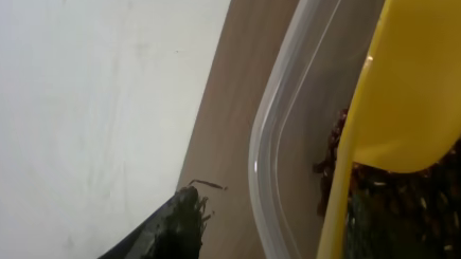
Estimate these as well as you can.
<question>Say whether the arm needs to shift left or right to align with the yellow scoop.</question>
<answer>right</answer>
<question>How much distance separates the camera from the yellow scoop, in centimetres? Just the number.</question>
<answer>9.2</answer>
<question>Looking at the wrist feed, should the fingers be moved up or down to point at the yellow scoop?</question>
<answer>up</answer>
